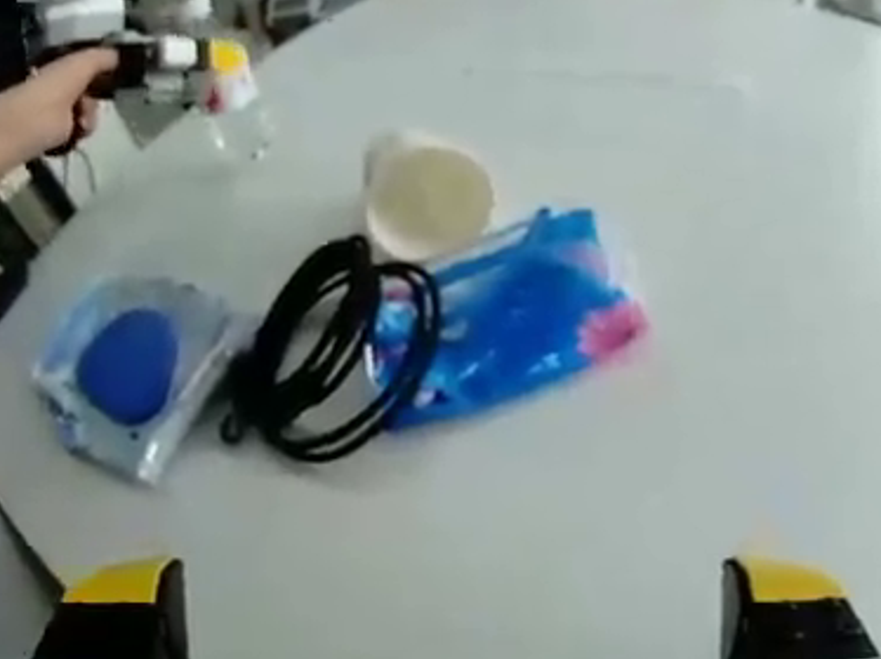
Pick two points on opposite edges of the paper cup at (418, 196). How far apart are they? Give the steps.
True size ≈ 7.3 cm
Edges: (361, 196), (493, 196)
Size in the image = 493 − 361 = 132 px
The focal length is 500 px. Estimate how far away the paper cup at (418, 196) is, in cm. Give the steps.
Distance = focal length × true size / size in the image = 500 × 7.3 / 132 = 27.7 cm
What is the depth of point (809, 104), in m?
0.350
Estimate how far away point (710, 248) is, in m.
0.253
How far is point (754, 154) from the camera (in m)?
0.306
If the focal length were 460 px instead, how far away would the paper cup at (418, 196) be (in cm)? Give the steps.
Distance = focal length × true size / size in the image = 460 × 7.3 / 132 = 25.4 cm
